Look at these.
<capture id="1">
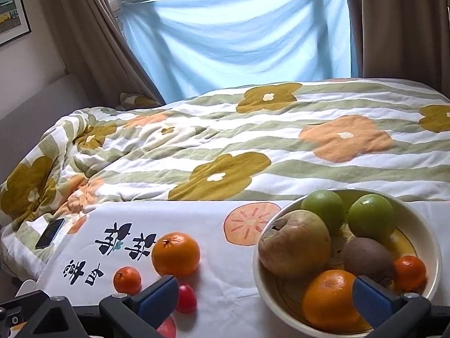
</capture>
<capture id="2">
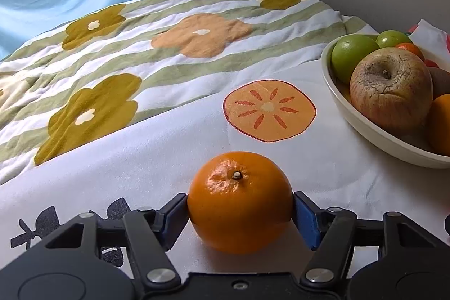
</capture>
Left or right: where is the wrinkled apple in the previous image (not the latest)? right
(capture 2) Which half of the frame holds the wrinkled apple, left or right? right
